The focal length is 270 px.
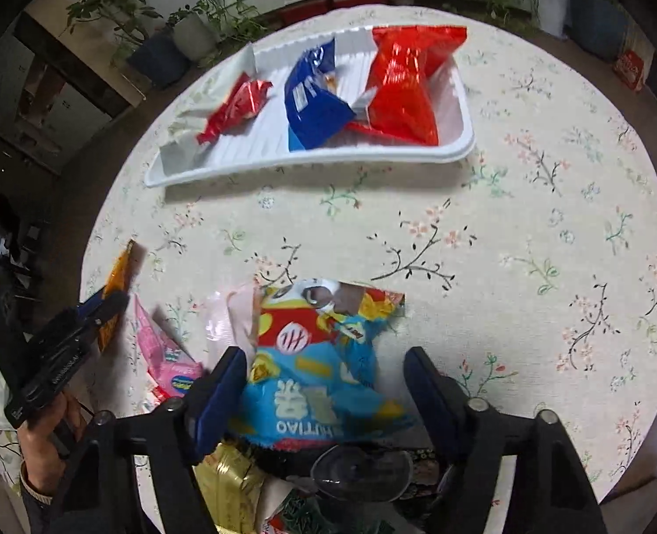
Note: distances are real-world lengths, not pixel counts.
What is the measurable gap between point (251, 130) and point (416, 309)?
20.1 centimetres

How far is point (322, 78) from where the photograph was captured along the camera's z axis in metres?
0.168

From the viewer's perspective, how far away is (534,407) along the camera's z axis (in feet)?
0.296

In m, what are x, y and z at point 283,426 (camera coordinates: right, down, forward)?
(-0.016, 0.055, 0.081)

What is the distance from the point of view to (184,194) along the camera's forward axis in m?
0.214

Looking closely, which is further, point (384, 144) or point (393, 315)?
point (384, 144)

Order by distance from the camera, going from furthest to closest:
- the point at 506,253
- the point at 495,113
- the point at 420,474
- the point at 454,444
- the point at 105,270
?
the point at 105,270
the point at 495,113
the point at 506,253
the point at 420,474
the point at 454,444

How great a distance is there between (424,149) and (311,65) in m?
0.120

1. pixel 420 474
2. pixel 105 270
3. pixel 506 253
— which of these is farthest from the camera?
pixel 105 270

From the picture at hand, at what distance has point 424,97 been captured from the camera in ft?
0.414

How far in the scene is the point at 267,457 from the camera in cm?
9.5

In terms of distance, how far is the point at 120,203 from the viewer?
263 millimetres

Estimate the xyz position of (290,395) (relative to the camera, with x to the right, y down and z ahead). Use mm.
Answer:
(-13, 45, 87)

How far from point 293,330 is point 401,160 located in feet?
0.323

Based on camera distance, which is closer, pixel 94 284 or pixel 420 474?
pixel 420 474

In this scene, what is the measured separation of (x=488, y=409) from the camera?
0.065 meters

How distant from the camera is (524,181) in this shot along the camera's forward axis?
0.127 metres

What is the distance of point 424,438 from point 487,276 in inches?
3.41

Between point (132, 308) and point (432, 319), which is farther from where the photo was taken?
point (132, 308)

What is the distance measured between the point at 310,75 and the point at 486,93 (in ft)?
0.455

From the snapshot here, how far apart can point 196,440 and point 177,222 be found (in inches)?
7.61

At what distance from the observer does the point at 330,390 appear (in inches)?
3.55

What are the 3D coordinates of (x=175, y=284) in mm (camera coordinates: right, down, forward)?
(-117, 12, 182)
